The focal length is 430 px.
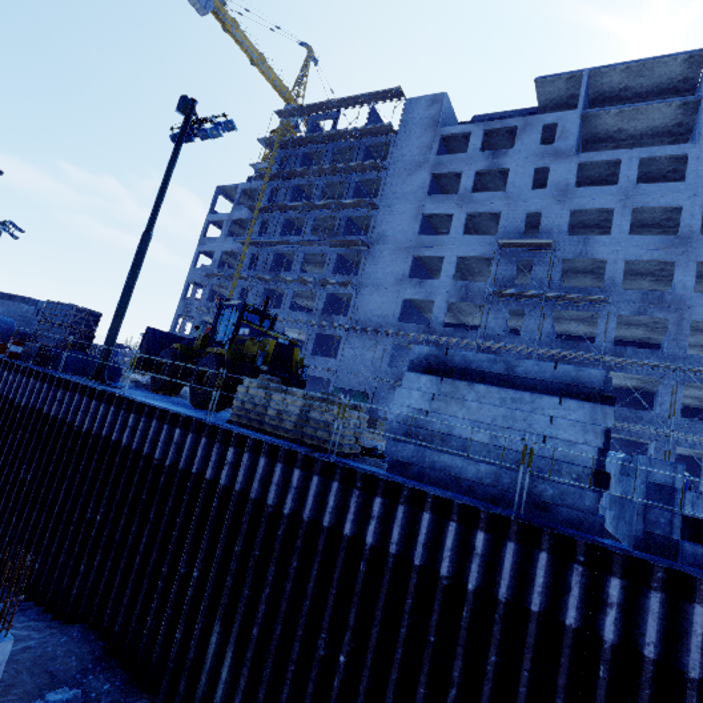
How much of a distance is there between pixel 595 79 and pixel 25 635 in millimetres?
46878

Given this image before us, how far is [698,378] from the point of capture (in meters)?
25.2

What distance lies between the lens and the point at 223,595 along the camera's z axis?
956 cm

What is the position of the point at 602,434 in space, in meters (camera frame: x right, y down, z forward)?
(4.40, 1.45, 7.33)

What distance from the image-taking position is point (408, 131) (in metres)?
40.6

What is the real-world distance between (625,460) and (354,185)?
129ft

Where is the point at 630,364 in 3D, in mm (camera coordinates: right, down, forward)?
(18179, 808, 27126)

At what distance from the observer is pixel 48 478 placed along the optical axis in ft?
44.6

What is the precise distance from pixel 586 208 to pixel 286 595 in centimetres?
3288

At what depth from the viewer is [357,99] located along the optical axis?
43.4 meters

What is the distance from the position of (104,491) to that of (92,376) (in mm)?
4556

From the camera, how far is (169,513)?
1086 cm

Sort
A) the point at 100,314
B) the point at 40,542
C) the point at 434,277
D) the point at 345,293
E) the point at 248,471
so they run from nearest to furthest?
the point at 248,471, the point at 40,542, the point at 100,314, the point at 345,293, the point at 434,277

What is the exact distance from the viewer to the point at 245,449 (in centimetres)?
1027

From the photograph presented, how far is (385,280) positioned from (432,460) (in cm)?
3037

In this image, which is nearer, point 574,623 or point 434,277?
point 574,623

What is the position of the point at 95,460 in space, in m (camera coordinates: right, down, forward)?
(-7.44, 3.14, 12.73)

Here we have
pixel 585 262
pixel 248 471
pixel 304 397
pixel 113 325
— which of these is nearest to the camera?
pixel 248 471

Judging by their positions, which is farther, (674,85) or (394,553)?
(674,85)

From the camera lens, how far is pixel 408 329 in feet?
116

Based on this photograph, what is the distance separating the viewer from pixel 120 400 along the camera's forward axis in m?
13.0

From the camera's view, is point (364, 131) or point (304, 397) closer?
point (304, 397)

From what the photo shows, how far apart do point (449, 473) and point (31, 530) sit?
1302cm
